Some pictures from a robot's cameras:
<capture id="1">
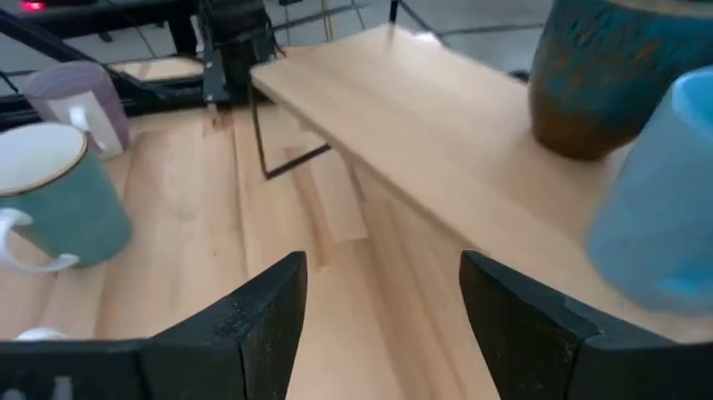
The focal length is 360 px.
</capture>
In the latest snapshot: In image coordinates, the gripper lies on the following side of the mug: right.
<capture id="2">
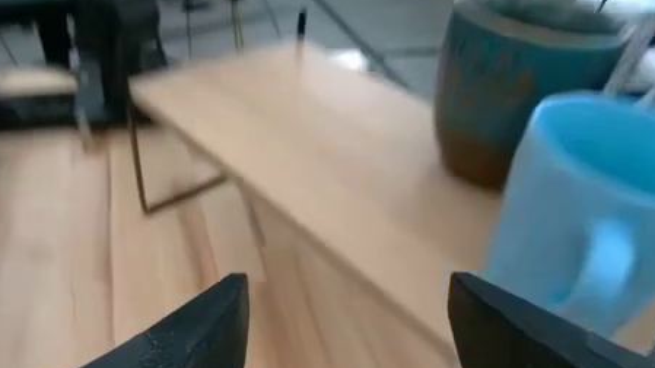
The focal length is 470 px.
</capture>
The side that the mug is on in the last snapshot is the right.
